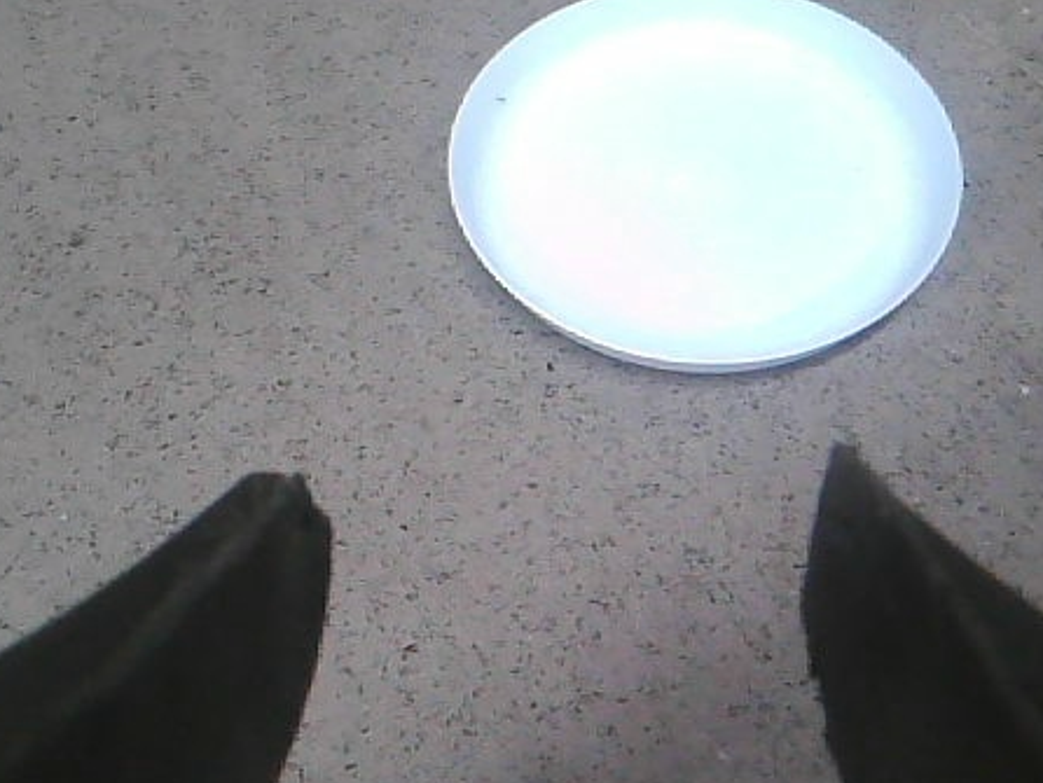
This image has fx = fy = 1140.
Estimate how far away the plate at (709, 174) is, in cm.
40.5
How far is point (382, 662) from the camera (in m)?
0.328
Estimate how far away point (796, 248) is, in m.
0.405
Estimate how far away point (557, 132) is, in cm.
44.1
